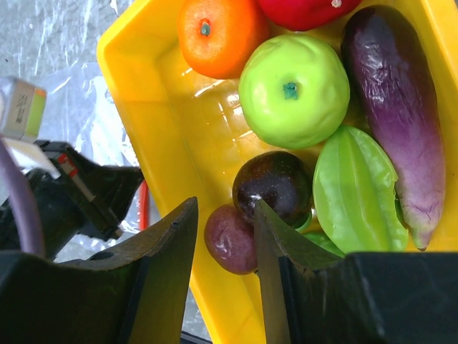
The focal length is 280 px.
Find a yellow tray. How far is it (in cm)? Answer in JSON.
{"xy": [193, 140], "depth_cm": 29.8}
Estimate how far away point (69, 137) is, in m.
0.411
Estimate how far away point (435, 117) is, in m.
0.173
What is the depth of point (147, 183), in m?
0.261
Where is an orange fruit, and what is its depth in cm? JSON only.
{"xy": [220, 31], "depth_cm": 20.4}
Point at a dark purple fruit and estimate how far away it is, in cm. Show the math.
Position in the image: (274, 177)
Edge pixels: (233, 184), (311, 191)
Apparent size = √((311 − 233)² + (191 − 184)²) = 78 px
Actual size ≈ 6.1 cm
Depth = focal length × actual size / apparent size = 280 × 6.1 / 78 = 21.9 cm
